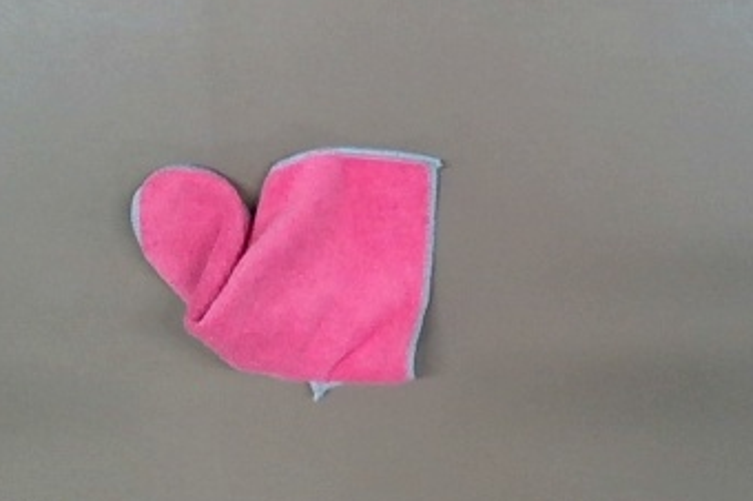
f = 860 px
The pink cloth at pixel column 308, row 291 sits 0.542 metres from the camera.
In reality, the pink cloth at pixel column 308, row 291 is 0.177 metres wide.
